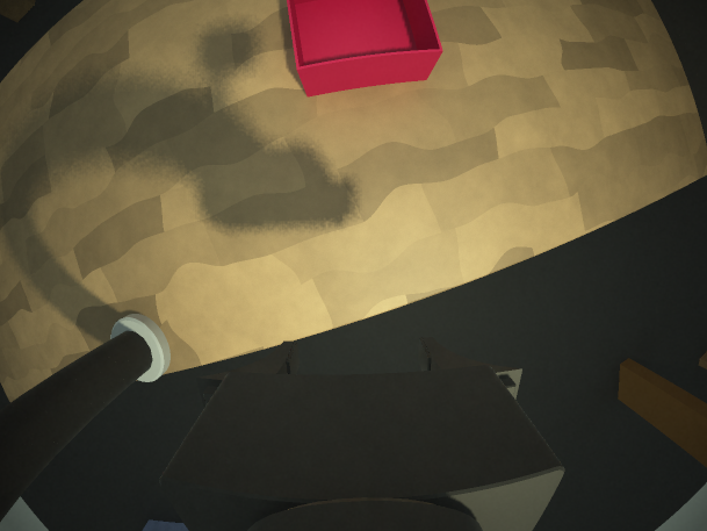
Operator: Of the surface at (108,459) and the surface at (410,235), which one is farther from the camera? Answer in a sentence.
Robot: The surface at (108,459) is the farther one.
Operator: need distance the bin at (360,23) to the surface at (108,459)
Answer in cm. Roughly is fine. Tell me briefly.
Robot: Approximately 219 cm.
Operator: Distance of the bin at (360,23) from the lens (cm)? Roughly is fine. Tell me briefly.
Robot: About 29 cm from the camera.
Operator: What's the range from the camera to the surface at (168,11) (cm)? Roughly is fine. Tell me briefly.
Robot: Roughly 28 cm from the viewpoint.
Operator: What's the range from the camera to the surface at (81,245) (cm)? Roughly is fine. Answer in a sentence.
Robot: The surface at (81,245) sits about 33 cm away.
